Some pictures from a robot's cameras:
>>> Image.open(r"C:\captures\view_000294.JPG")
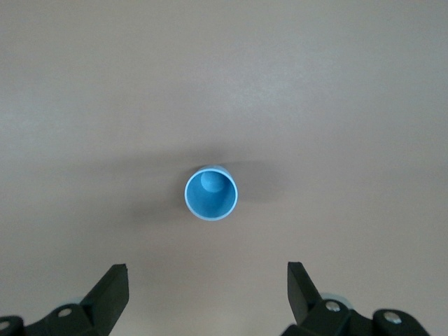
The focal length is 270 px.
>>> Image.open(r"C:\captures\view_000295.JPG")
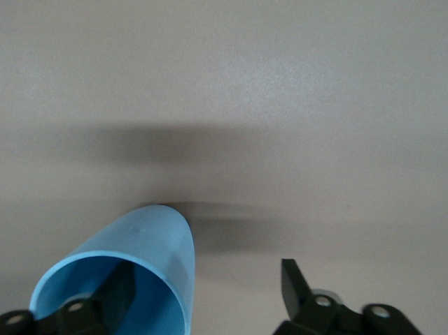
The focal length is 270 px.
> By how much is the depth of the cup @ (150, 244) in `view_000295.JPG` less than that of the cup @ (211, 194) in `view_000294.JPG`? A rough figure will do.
14 inches
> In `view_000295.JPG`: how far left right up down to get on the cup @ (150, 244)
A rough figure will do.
1 inch left, 1 inch up
